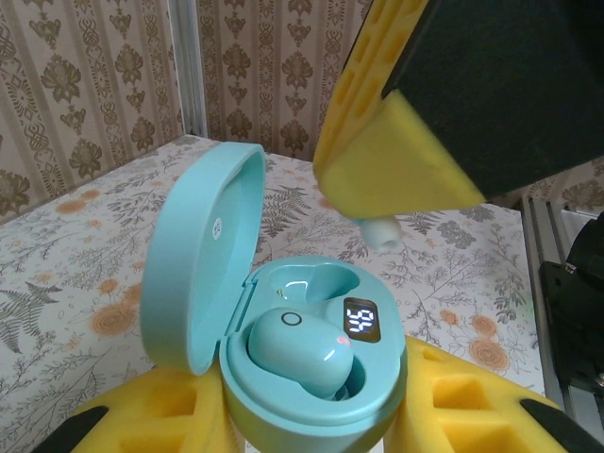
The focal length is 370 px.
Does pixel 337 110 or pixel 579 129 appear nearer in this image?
pixel 579 129

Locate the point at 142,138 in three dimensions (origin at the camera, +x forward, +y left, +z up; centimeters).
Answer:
(77.0, 34.2, 18.7)

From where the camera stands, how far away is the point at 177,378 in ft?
0.226

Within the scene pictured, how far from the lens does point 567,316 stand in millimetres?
413

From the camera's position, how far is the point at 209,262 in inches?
3.18

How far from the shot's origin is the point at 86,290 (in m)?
0.426

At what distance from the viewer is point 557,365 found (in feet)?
1.222

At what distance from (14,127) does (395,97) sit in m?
0.658

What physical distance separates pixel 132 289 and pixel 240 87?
0.535 metres

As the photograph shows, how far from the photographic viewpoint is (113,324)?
0.389 meters

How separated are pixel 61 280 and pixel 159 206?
0.188 m

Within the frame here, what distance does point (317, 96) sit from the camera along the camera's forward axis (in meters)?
0.743

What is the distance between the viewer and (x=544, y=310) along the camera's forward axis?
0.441m

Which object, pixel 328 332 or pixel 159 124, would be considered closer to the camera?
pixel 328 332

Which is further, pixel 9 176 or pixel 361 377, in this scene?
pixel 9 176

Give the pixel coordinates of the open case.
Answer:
(199, 270)

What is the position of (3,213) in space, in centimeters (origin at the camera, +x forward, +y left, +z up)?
(55.4, 46.0, 2.0)

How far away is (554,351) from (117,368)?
1.465 ft
